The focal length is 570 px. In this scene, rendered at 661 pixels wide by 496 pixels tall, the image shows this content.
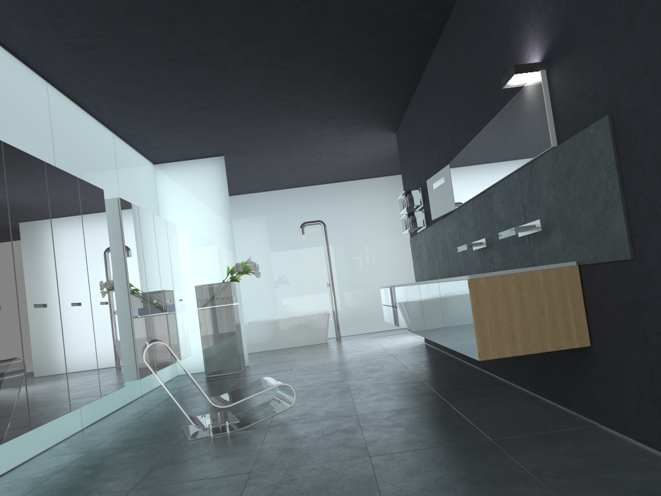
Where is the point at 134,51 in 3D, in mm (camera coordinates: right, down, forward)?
(-1998, -2132, 5837)

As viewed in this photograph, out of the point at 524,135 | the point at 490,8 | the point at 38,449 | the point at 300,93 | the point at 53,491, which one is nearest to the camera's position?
the point at 53,491

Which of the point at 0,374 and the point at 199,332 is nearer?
the point at 0,374

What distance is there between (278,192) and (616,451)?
38.1 ft

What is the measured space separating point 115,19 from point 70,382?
3.27m

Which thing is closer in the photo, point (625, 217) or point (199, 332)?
point (625, 217)

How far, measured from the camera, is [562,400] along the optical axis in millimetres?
4321

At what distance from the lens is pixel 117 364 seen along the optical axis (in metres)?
6.17

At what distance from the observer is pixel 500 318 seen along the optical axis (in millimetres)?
3716

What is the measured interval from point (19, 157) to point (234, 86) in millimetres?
3123

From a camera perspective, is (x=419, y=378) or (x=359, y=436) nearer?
(x=359, y=436)

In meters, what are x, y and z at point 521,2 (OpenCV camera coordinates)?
(1.38, -1.86, 4.12)

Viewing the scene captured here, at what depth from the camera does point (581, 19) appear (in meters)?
3.32

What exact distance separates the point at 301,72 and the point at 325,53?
543mm

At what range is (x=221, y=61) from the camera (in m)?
6.34

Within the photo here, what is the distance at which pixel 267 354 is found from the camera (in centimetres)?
1193

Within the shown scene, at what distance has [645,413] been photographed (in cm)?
318

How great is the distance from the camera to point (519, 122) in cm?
436

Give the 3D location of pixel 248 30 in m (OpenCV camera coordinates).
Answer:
(-0.82, -2.29, 5.71)

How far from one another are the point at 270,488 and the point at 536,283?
2103 mm

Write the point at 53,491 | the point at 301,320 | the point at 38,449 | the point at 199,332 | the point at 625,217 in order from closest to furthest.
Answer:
the point at 625,217, the point at 53,491, the point at 38,449, the point at 199,332, the point at 301,320

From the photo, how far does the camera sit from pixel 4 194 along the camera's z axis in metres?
4.33

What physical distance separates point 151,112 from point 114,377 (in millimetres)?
3582
